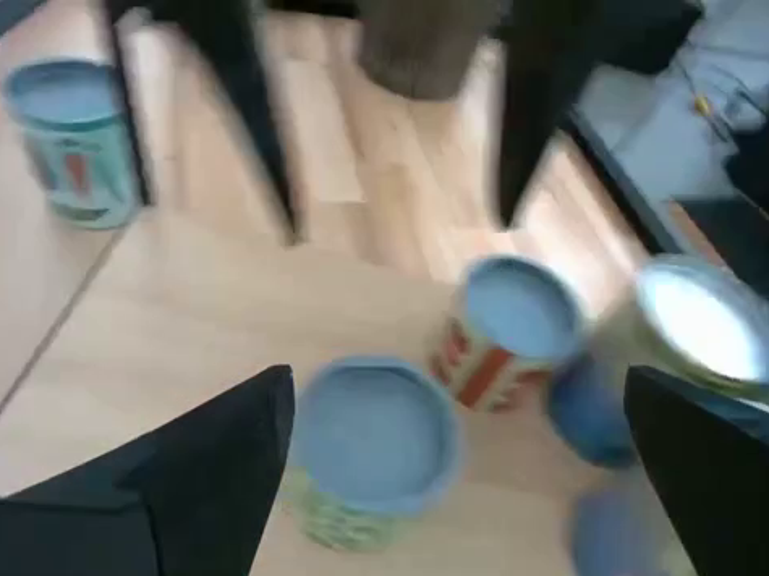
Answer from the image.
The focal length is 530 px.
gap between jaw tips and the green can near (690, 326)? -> The gap is 156 millimeters.
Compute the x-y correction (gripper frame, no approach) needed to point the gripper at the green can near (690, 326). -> It's 106 millimeters right and 35 millimeters down.
